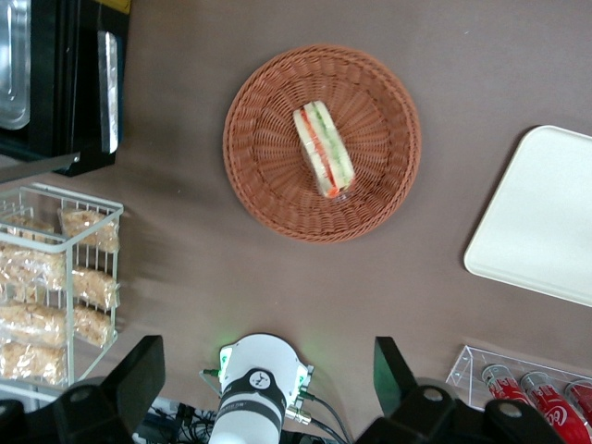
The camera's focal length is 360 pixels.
(1) Estimate how far from the lens the basket at (268, 184) is. Give it in inches.
Solution: 23.8 inches.
(2) For this image, determine the depth of the surface at (380, 235). Give it in inches.
Solution: 25.0 inches.
(3) the depth at the tray at (545, 223), in inches?
Solution: 23.5 inches.
(4) Out of the surface at (430, 388) and the surface at (493, 153), which one is the farther away?
Solution: The surface at (493, 153).
(5) Check if the surface at (232, 318) is closer to camera than the surface at (570, 152). Return a boolean.
Solution: False
(6) What is the direct line distance between the tray at (545, 223) and the basket at (268, 184), in inches?
Solution: 18.4 inches.
(7) Where along the depth axis is the surface at (102, 149), counting from the camera, in inches?
Solution: 19.7 inches.
